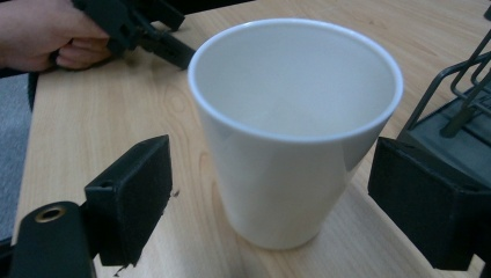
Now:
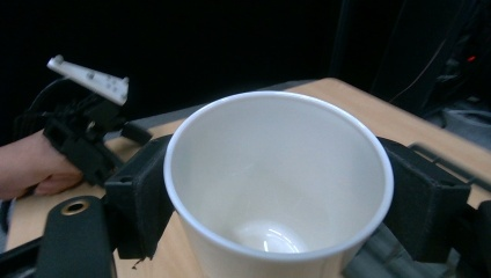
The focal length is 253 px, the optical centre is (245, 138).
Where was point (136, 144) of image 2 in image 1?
[166, 29]
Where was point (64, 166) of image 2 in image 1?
[84, 24]
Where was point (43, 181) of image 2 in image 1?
[63, 47]
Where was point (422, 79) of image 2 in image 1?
out of view
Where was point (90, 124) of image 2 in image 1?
out of view
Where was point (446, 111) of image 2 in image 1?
out of view
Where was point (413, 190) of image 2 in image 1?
on the gripper
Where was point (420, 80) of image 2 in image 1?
out of view
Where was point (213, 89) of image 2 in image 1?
hidden
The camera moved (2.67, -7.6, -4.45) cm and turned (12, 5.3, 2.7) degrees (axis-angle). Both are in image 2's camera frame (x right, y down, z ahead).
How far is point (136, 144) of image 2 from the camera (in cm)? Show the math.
Match in image 1: (166, 29)
Lens distortion: small
Without the rotation = (166, 29) rotated by (-12, -5.3, -2.7) degrees = (142, 89)
Disparity in y = 89 - 144 = -55 px
Pixels from centre = 89 - 138 = -49 px
Depth = (focal length * move down - pixels from centre * move ahead) / disparity = (253 * (-7.6) - (-49) * (-4.45)) / (-55) = (-1922.8 - 218.05) / (-55) = -2140.85 / (-55) = 38.9 cm
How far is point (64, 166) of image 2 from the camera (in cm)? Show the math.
Match in image 1: (84, 24)
Lens distortion: small
Without the rotation = (84, 24) rotated by (-12, -5.3, -2.7) degrees = (57, 86)
Disparity in y = 86 - 166 = -80 px
Pixels from centre = 86 - 138 = -52 px
Depth = (focal length * move down - pixels from centre * move ahead) / disparity = (253 * (-7.6) - (-52) * (-4.45)) / (-80) = (-1922.8 - 231.4) / (-80) = -2154.2 / (-80) = 26.9 cm
